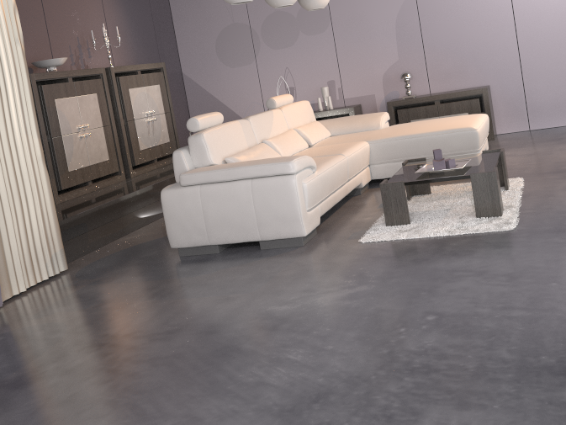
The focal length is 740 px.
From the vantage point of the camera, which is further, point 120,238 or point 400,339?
point 120,238

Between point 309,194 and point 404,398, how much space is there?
233cm

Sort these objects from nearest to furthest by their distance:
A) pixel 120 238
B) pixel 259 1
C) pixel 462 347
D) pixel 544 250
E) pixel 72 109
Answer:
pixel 462 347
pixel 544 250
pixel 120 238
pixel 72 109
pixel 259 1

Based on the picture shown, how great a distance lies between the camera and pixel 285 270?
4.07 meters

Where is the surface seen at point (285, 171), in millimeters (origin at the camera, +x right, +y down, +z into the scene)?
(15, -245, 4431)

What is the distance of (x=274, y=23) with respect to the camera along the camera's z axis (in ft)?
28.2

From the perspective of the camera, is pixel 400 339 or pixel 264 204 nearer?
pixel 400 339

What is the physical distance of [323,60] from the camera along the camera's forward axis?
27.9 ft

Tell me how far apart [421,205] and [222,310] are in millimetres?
1979

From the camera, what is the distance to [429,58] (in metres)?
8.11

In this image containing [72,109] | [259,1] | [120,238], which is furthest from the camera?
[259,1]

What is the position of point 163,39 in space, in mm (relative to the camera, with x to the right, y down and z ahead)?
(-1431, -2058, 8791)

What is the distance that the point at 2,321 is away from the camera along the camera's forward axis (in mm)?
4053

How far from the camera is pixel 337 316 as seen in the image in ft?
10.5

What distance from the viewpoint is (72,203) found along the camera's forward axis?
605cm

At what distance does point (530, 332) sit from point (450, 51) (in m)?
5.85

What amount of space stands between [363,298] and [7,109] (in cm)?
257

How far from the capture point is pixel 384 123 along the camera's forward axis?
22.0ft

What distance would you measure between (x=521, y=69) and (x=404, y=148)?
2626 millimetres

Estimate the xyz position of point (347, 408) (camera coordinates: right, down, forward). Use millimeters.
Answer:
(200, 599, 2362)

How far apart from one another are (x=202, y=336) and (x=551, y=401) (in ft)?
5.11

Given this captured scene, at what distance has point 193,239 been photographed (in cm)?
475
